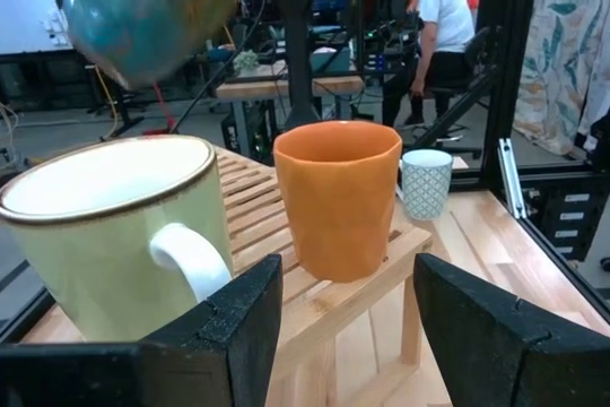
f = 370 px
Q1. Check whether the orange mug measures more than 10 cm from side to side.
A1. No.

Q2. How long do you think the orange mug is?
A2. 12.0 cm.

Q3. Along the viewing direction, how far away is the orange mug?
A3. 21.9 cm.

